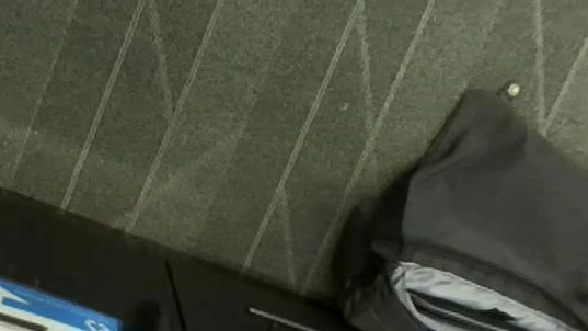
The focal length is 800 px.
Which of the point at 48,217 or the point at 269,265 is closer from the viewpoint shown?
the point at 48,217

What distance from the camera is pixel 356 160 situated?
51.08 inches

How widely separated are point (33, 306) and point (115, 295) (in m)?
0.143

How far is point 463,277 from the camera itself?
1.131 m

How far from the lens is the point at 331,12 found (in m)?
1.249

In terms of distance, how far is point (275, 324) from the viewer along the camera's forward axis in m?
1.024

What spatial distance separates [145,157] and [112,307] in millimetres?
416

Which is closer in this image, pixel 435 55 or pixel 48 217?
pixel 48 217

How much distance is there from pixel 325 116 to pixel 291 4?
17.8cm

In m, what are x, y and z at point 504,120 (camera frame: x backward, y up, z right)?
(-1.335, 0.071, 0.337)

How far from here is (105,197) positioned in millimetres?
1212

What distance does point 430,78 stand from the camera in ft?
4.281

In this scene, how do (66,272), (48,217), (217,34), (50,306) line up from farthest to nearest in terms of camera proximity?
1. (217,34)
2. (48,217)
3. (66,272)
4. (50,306)

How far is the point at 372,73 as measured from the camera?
50.38 inches

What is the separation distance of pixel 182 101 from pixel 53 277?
0.439 m

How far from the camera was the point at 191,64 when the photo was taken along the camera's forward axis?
3.970ft

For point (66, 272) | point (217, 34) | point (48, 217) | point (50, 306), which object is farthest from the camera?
point (217, 34)

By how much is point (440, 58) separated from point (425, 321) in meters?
0.428

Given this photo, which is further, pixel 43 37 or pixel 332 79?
pixel 332 79

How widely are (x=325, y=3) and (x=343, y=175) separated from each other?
0.268m

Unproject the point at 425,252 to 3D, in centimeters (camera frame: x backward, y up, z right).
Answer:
(-114.2, -12.4, 18.3)

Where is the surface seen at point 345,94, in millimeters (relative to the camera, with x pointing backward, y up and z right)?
(-1275, 109, 78)

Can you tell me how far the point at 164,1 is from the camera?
1187 mm
